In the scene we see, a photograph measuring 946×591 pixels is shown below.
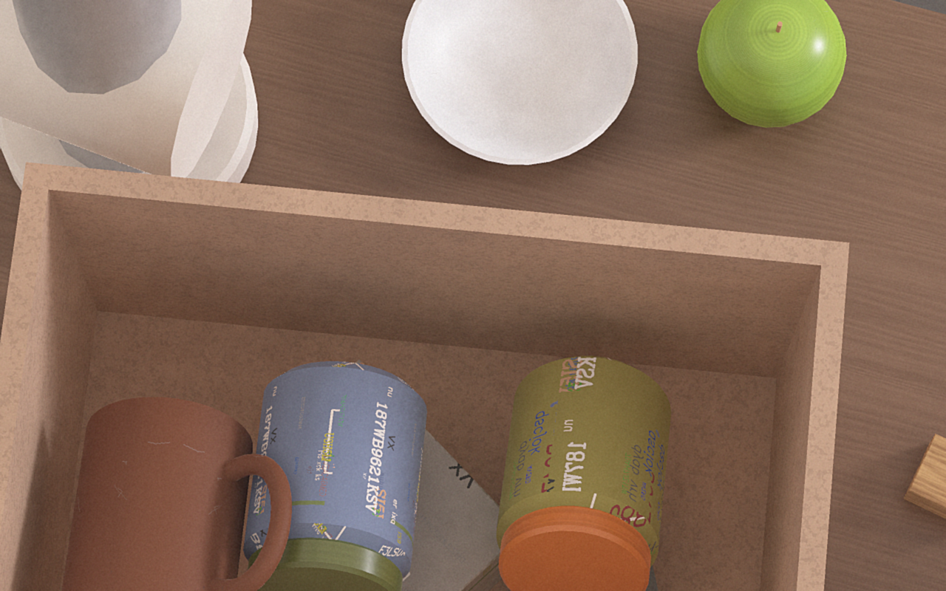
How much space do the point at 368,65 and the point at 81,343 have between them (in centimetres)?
22.3

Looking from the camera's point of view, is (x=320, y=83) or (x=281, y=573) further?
(x=320, y=83)

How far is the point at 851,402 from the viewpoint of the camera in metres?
1.723

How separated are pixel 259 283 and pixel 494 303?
0.118 m

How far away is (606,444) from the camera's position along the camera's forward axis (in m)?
1.577

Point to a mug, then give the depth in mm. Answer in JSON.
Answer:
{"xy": [170, 501], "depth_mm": 1529}

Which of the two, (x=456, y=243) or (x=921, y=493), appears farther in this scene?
(x=921, y=493)

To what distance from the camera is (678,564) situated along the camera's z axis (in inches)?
66.82

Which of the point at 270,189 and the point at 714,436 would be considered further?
the point at 714,436

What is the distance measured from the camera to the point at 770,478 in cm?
169.6

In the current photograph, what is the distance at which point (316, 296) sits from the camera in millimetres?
1658

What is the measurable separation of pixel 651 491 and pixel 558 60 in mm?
291

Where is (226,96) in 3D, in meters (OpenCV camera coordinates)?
(-0.125, -0.101, 1.684)

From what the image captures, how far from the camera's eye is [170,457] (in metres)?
1.540

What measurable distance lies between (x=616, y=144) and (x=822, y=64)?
12.3 centimetres

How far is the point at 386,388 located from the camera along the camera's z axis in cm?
156.6

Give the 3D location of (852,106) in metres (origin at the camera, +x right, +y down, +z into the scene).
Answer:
(0.202, -0.101, 1.766)

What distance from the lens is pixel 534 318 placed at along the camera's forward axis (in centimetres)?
165.5
